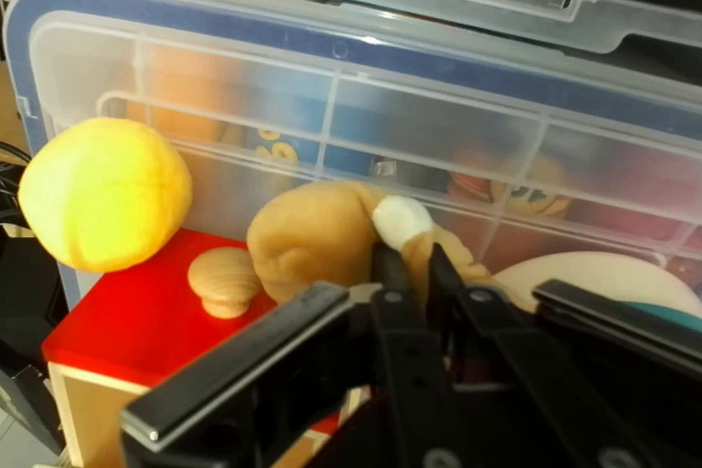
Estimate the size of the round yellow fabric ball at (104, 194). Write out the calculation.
Real size ≈ 6.5 cm
Edge pixels: (48, 251), (163, 137)
Size in pixels = sqrt((163 - 48)^2 + (251 - 137)^2) = 162 px
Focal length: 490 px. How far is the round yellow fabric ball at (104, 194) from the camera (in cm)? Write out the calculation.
Distance = focal length * real size / size in pixels = 490 * 6.5 / 162 = 19.7 cm
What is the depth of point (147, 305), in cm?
20.7
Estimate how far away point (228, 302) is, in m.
0.20
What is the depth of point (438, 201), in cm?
23.0
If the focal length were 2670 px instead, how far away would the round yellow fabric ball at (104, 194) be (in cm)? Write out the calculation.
Distance = focal length * real size / size in pixels = 2670 * 6.5 / 162 = 107.1 cm
